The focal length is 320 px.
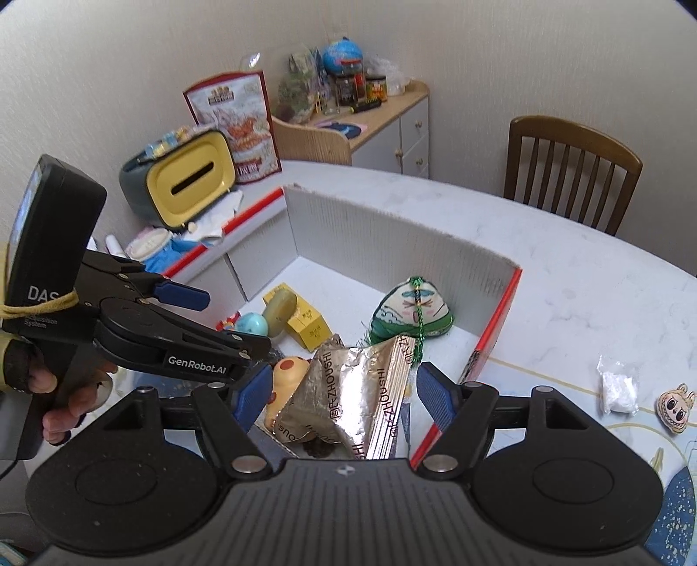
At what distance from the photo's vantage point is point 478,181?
1.107 meters

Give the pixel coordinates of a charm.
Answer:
(675,407)

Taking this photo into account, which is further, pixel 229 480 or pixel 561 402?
pixel 561 402

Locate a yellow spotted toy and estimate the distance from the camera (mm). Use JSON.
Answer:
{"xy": [290, 370], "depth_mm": 256}

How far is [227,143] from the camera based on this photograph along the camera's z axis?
1.736 ft

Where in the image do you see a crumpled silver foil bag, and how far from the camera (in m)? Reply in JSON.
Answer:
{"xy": [357, 392], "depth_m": 0.189}

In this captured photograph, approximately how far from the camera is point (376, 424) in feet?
0.582

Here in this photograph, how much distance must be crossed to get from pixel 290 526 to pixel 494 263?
254mm

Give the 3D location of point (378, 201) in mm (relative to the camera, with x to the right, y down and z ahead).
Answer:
(53, -145, 514)

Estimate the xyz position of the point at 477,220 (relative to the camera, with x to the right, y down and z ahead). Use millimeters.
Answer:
(197, -106, 453)

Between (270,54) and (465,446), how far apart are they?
2.851 ft

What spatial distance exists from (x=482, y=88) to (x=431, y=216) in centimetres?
74.0

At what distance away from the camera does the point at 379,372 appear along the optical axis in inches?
7.77

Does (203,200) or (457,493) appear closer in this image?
(457,493)

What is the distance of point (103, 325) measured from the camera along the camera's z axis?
0.377ft

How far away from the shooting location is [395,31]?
2.724 ft

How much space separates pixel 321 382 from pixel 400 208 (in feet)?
1.199

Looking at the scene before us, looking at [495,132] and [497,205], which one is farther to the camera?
[495,132]

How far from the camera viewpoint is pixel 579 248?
0.389 m

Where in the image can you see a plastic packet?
(619,388)

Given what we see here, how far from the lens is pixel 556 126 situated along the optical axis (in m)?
0.724
